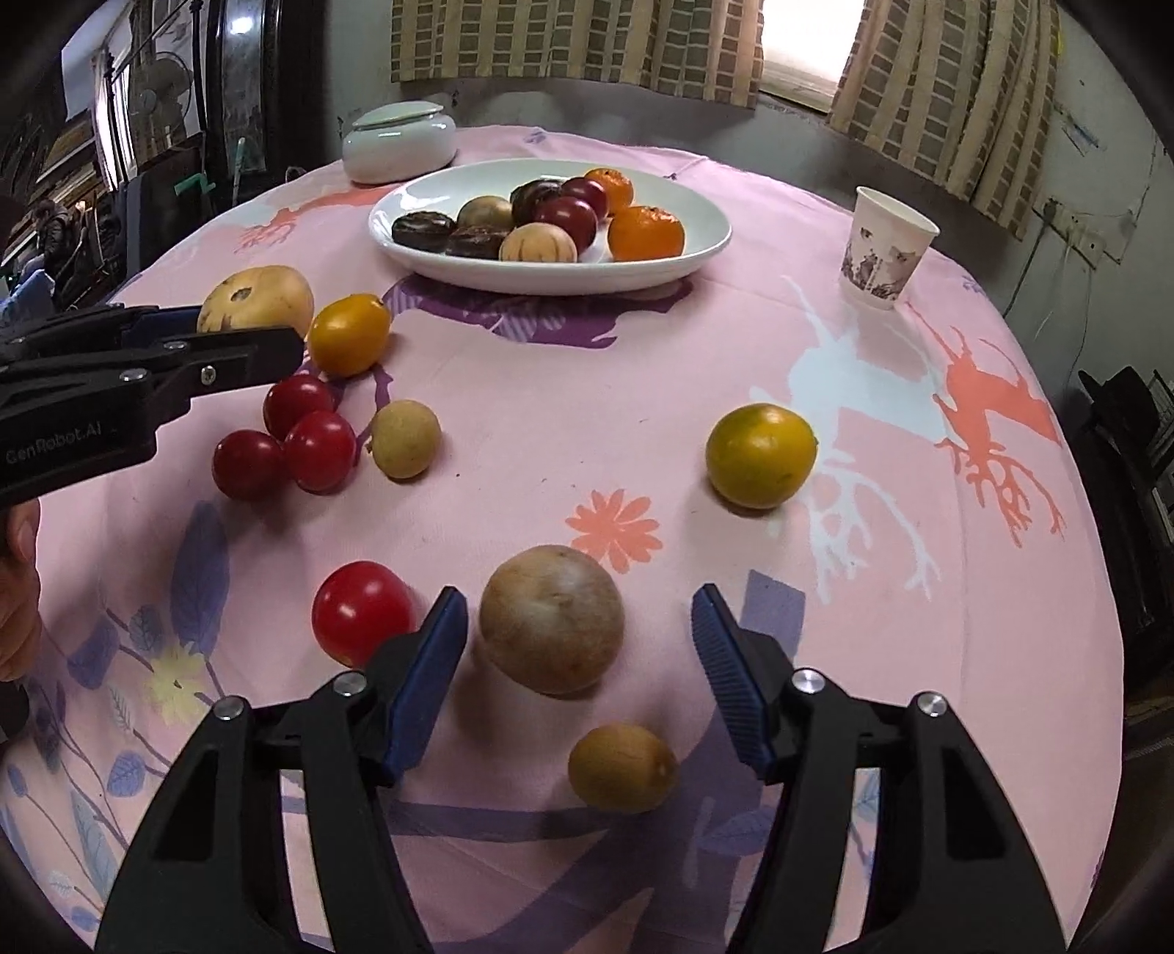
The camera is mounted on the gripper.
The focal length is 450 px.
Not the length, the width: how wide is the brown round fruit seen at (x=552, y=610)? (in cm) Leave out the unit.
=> 3.8
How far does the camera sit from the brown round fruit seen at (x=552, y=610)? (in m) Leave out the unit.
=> 0.106
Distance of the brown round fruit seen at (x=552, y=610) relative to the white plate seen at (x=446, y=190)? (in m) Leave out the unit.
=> 0.364
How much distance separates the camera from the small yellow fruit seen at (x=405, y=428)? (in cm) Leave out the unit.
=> 14.9
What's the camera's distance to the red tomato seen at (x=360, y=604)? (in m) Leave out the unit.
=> 0.108
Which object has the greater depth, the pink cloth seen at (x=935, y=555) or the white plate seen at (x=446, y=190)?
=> white plate
